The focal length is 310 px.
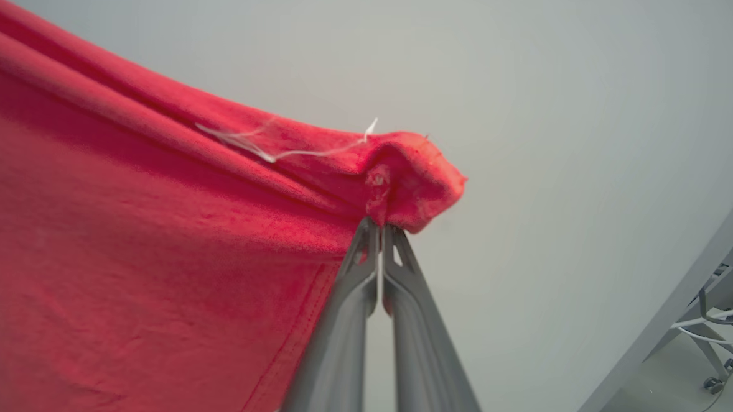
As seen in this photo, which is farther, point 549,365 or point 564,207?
point 549,365

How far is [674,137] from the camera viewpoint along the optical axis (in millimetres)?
287

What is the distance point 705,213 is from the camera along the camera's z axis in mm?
305

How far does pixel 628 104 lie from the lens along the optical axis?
0.293 metres

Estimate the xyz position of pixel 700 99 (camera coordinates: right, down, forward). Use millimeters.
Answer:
(322, -102, 273)

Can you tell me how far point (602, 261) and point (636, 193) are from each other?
84 millimetres

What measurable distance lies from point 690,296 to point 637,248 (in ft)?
0.387

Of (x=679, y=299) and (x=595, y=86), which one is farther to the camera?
(x=679, y=299)

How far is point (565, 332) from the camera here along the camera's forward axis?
0.387 metres

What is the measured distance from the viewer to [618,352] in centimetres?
38.6

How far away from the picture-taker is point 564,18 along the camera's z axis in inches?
11.56

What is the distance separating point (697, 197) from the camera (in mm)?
301

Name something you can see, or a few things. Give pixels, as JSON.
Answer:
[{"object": "loose white thread", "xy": [264, 153]}]

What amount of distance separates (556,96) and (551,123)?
0.028 m

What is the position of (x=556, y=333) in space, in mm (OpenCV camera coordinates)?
(244, 164, 390)

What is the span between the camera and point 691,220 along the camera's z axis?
31.0 cm

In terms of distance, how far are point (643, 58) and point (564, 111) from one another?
0.082 meters
